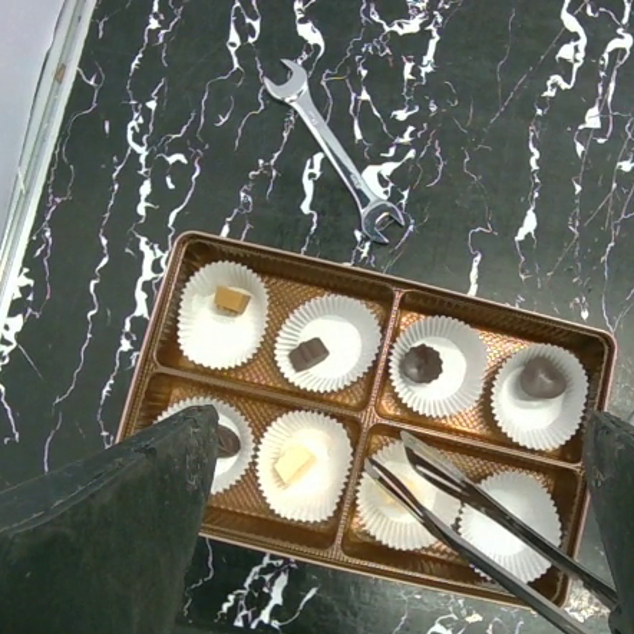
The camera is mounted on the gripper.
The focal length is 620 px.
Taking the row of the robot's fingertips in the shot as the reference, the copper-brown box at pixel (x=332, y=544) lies below it.
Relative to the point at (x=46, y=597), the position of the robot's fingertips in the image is higher.
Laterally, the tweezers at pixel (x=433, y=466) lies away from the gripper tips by 2.1 cm right.
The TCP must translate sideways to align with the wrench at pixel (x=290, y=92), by 9.2 cm left.
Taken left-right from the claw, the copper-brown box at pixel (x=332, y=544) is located 4.9 cm left.
